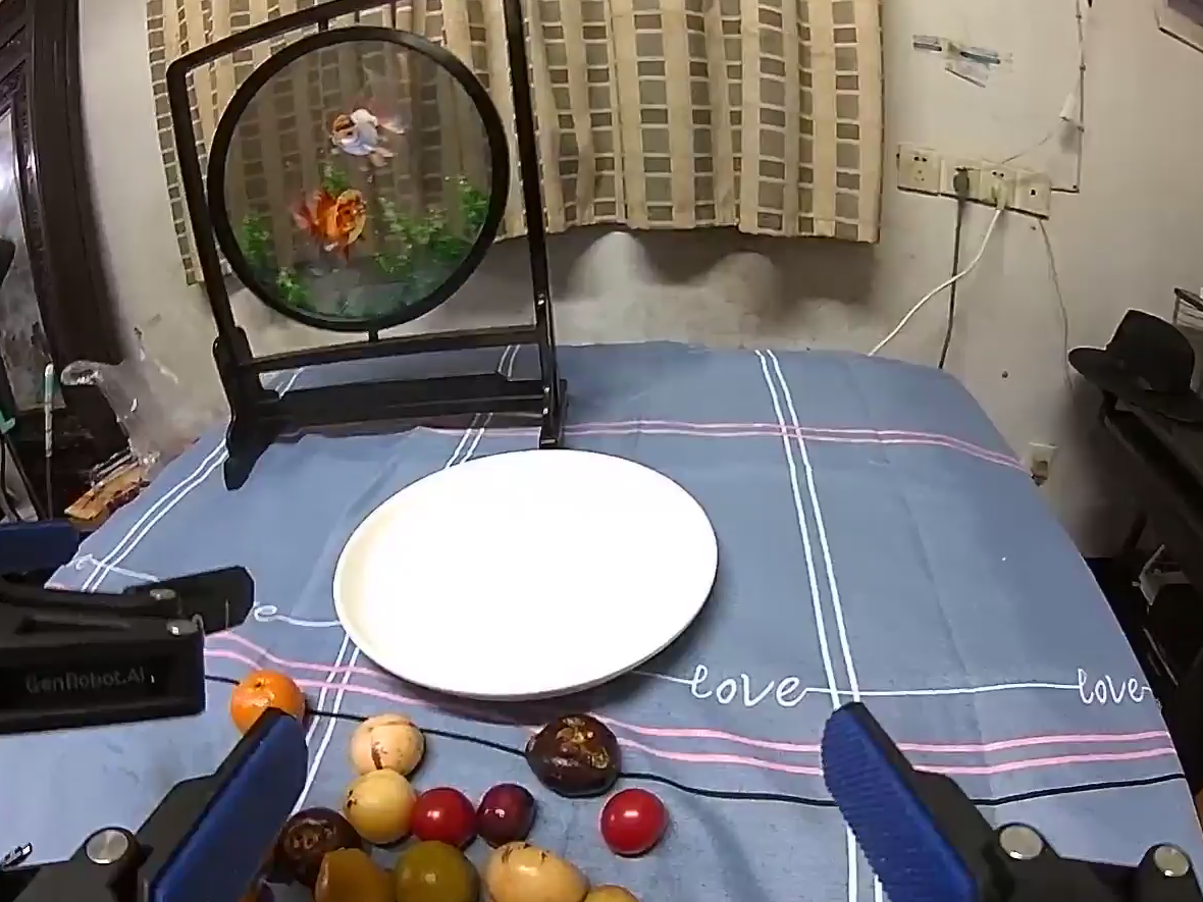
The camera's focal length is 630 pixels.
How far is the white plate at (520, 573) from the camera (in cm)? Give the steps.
Physical span ≈ 25.1 cm
Edges: (335, 601), (716, 548)
Span in pixels = sqrt((716 - 335)^2 + (601 - 548)^2) = 385 px
Distance = focal length * physical span / span in pixels = 630 * 25.1 / 385 = 41.1 cm
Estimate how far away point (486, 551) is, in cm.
45.8
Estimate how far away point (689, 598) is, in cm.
37.5
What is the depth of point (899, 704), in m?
0.308
